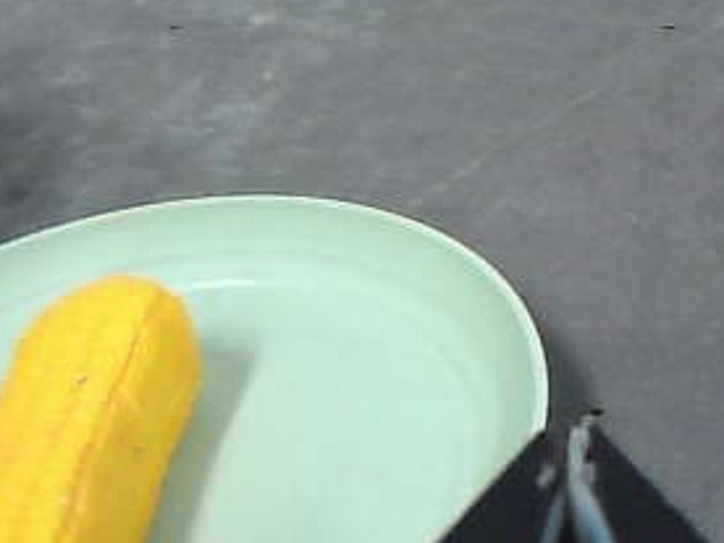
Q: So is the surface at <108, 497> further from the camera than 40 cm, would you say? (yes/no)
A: no
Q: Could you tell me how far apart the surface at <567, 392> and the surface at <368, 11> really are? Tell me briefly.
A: About 28.9 cm.
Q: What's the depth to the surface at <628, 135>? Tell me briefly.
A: Somewhere near 43.0 cm.
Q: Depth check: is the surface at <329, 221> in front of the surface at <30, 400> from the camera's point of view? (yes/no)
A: no
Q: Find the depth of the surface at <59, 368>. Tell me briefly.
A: Estimated at 29.6 cm.
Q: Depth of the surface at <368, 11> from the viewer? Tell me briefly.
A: Approximately 55.9 cm.
